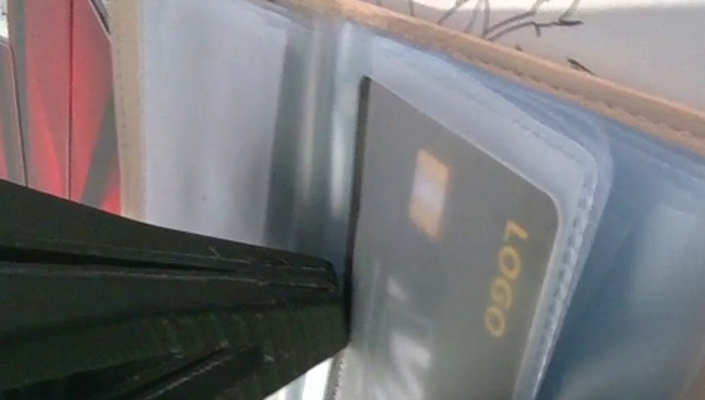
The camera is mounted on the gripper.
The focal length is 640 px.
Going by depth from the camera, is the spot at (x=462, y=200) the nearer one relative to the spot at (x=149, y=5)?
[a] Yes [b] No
a
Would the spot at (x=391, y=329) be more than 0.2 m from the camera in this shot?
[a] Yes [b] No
b
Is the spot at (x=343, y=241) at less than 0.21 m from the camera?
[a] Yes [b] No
a
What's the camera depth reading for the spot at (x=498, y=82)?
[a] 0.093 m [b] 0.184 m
a
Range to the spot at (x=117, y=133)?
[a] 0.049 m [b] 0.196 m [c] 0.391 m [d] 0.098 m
b
